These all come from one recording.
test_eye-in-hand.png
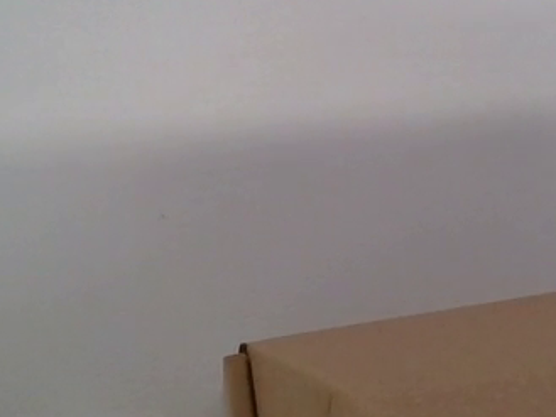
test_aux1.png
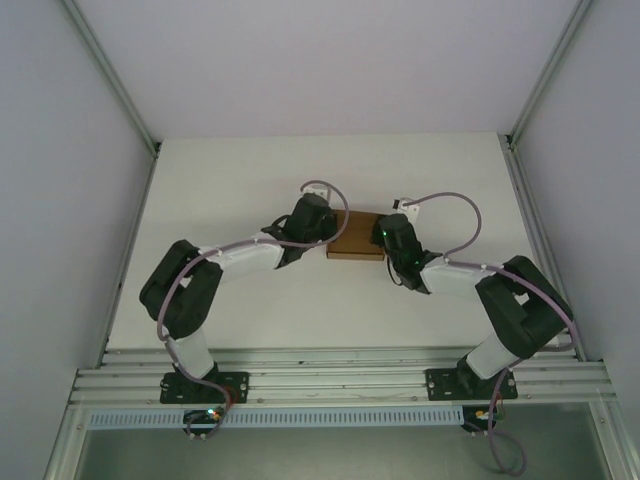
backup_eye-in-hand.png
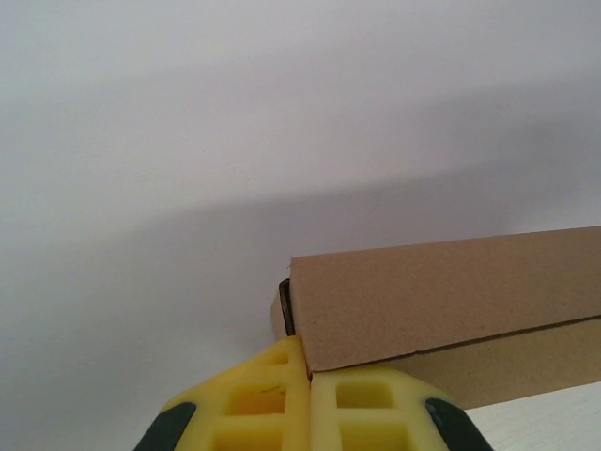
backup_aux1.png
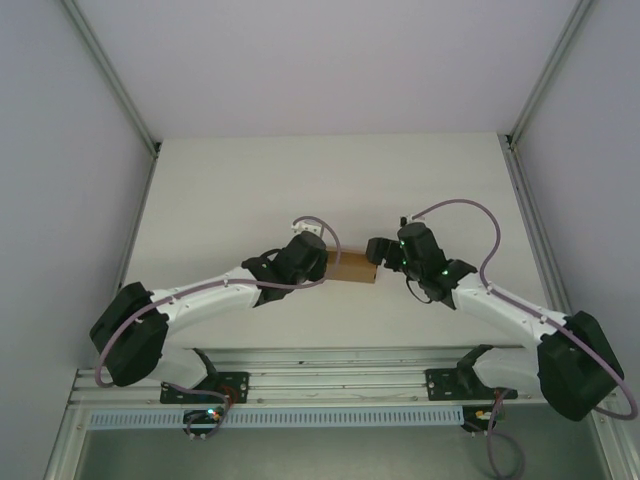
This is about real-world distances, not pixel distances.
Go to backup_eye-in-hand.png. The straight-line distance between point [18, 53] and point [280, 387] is 26.6 cm.
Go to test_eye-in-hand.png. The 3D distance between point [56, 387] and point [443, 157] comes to 14.8 cm.
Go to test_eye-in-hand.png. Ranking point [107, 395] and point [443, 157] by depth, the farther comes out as point [443, 157].
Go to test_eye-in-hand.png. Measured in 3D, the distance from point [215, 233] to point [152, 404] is 5.4 cm.
